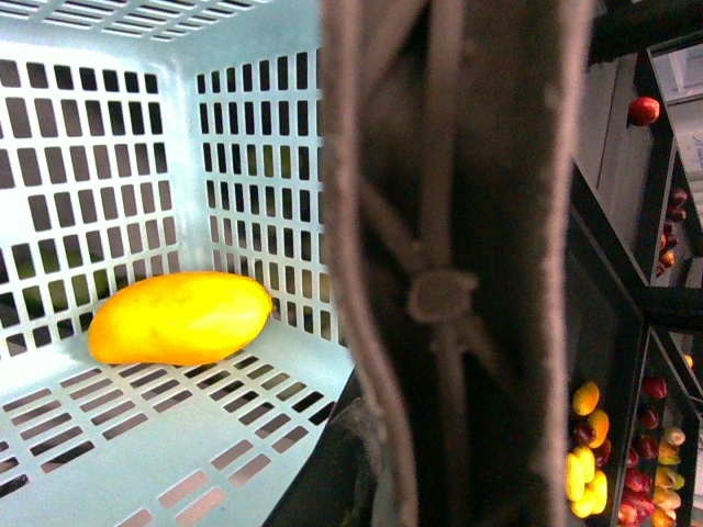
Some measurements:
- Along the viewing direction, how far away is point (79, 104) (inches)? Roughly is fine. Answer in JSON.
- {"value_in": 10}
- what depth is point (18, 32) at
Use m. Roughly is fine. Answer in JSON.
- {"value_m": 0.23}
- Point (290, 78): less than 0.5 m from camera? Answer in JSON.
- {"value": true}
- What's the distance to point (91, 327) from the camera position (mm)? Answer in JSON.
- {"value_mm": 276}
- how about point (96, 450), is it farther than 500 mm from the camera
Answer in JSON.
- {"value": false}
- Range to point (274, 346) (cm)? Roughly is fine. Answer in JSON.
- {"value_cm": 32}
